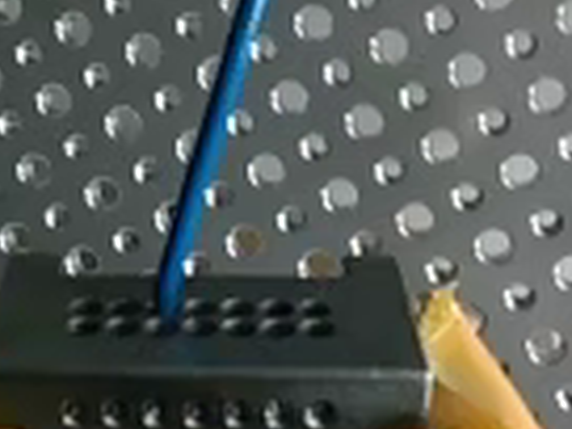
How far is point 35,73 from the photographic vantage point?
0.33m

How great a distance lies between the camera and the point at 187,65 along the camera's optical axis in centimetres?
32.5

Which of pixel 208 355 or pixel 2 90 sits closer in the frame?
pixel 208 355

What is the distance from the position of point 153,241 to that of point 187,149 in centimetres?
2.7

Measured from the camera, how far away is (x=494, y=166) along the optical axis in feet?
1.05

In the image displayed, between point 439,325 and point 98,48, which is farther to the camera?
point 98,48

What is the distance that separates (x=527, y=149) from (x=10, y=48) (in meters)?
0.14

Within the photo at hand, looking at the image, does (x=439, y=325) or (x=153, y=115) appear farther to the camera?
(x=153, y=115)

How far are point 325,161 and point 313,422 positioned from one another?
0.685 ft

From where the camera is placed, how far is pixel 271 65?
32.2 centimetres

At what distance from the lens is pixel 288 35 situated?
1.049 ft

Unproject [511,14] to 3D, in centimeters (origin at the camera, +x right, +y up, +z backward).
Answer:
(5.5, 4.9, -31.2)

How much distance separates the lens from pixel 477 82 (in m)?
0.32

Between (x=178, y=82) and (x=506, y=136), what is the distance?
0.275 ft

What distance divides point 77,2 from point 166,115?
38 mm

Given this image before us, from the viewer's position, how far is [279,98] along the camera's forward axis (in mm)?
324

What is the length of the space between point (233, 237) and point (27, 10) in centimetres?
8.1

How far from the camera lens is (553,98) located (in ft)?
1.04

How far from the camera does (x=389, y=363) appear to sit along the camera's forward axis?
0.385 ft

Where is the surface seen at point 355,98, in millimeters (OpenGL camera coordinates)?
(17, 29, -321)

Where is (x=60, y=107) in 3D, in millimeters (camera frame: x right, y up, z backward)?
(-60, 28, -332)
